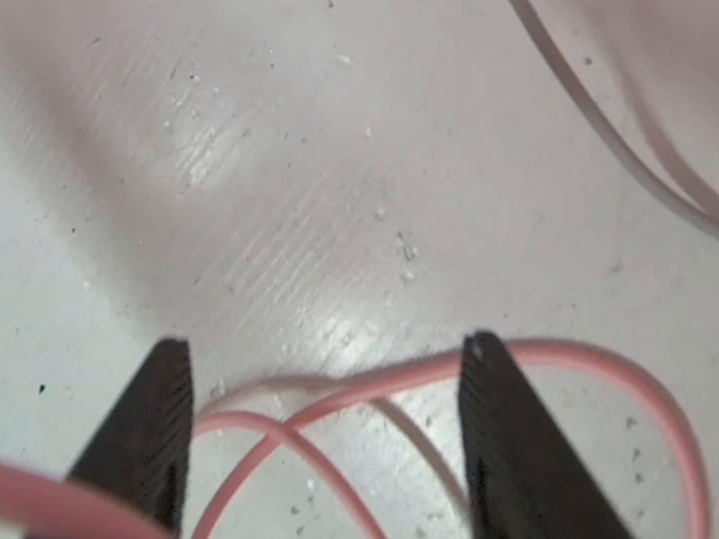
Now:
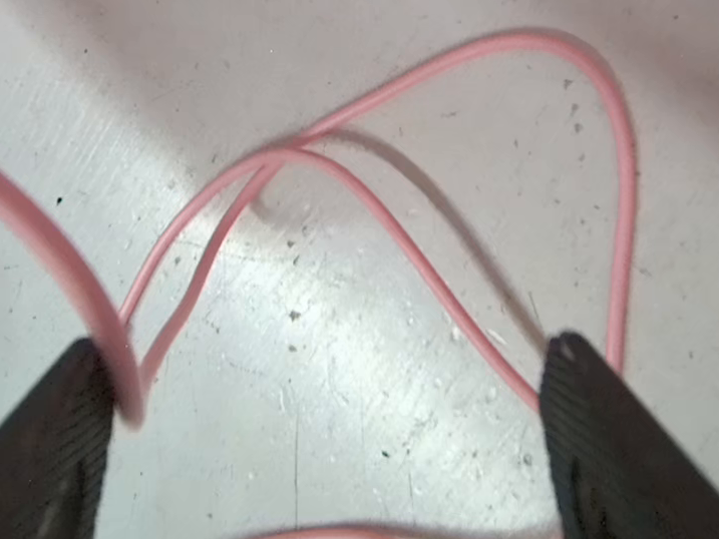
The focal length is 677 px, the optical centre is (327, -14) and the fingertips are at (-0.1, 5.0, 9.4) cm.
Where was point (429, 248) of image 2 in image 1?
out of view
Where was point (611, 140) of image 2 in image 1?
[679, 504]
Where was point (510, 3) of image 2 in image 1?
[569, 309]
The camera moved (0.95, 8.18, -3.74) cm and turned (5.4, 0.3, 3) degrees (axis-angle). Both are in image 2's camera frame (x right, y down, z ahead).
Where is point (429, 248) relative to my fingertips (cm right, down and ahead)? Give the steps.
Same point in image 1: out of view, so can't triangulate
Depth by eye ≈ 19.9 cm
Right of the camera ≈ 3.0 cm
Down from the camera ≈ 7.2 cm
From the fingertips = (right, down, depth) − fingertips = (3.0, 7.2, 19.9) − (-0.1, 5.0, 9.4) = (3.1, 2.2, 10.5) cm
Between the fingers? no
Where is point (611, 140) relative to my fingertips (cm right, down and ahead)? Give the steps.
Same point in image 1: (679, 504)
Lens distortion: small
Without the rotation = (679, 504) rotated by (-5.4, -0.3, -3) degrees = (733, 590)
Disparity in y = 590 − 140 = 450 px
Pixels from centre = 590 − (-14) = 604 px
Depth = (focal length × move down − pixels from centre × move ahead) ÷ disparity = (677 × 8.18 − 604 × (-3.74)) ÷ 450 = (5537.86 − (-2258.96)) ÷ 450 = 7796.82 ÷ 450 = 17.3 cm
Right of the camera ≈ 7.3 cm
Down from the camera ≈ 3.7 cm
From the fingertips = (right, down, depth) − fingertips = (7.3, 3.7, 17.3) − (-0.1, 5.0, 9.4) = (7.4, -1.3, 7.9) cm
Between the fingers? no
